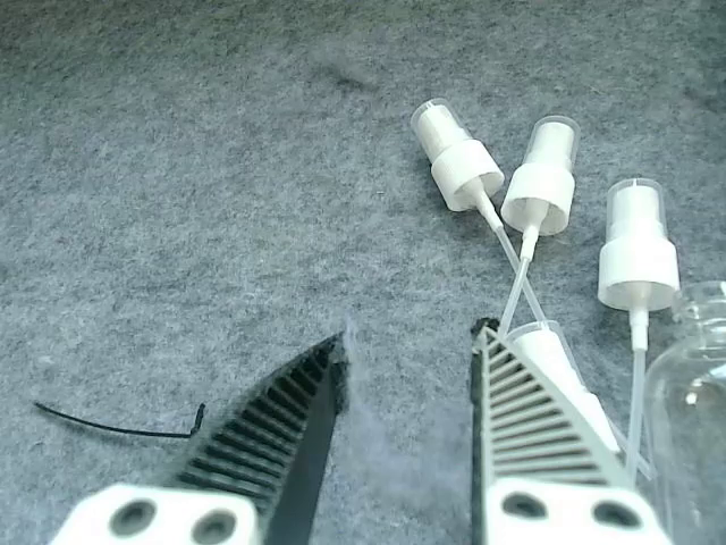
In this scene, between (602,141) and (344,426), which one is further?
(602,141)

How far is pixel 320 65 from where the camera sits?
25.2 centimetres

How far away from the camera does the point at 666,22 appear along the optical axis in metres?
0.218

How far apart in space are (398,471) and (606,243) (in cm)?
10.7

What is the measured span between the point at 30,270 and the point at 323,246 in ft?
0.458

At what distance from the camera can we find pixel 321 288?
0.198 metres

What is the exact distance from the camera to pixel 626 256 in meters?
0.160

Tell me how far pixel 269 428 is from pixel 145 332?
13.0 centimetres

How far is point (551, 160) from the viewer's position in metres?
0.182

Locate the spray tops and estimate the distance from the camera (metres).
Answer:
(542,182), 0.177 metres

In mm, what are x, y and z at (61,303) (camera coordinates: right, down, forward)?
(-130, 14, 223)

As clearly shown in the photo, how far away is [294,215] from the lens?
21.6 cm

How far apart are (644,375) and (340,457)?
10.0 centimetres

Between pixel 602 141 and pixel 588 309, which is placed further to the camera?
pixel 602 141

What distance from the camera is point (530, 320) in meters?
0.176

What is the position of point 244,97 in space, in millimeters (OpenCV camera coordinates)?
(-58, -86, 254)

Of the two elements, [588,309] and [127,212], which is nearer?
[588,309]

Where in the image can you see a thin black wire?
[114,429]

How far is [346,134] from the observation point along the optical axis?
0.229 m
